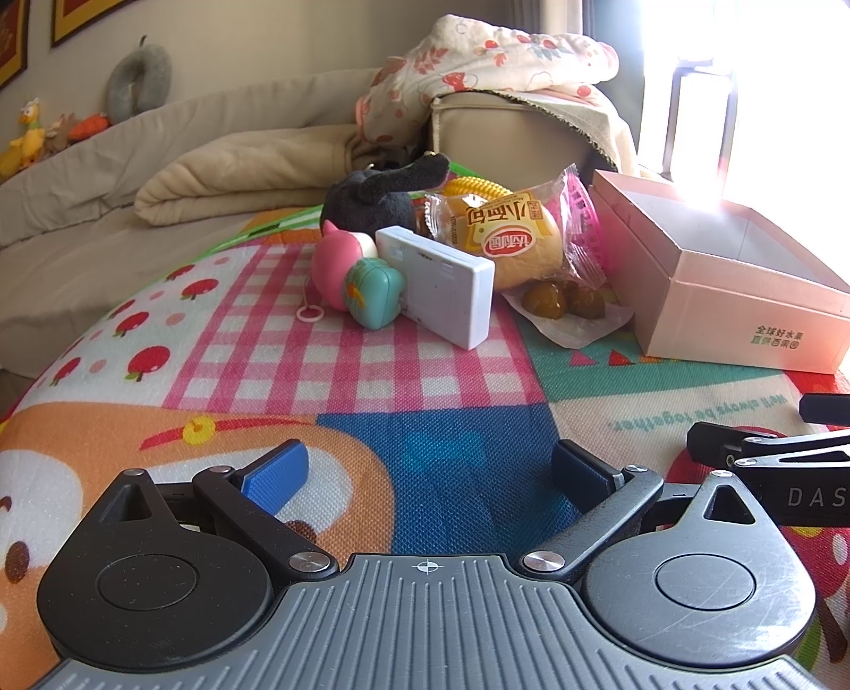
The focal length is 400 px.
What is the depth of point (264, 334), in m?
0.22
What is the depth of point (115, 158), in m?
0.85
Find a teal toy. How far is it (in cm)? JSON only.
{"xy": [372, 295], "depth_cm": 20.8}
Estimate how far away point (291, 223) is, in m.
0.39
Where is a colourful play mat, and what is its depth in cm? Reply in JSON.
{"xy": [265, 340], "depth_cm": 21.9}
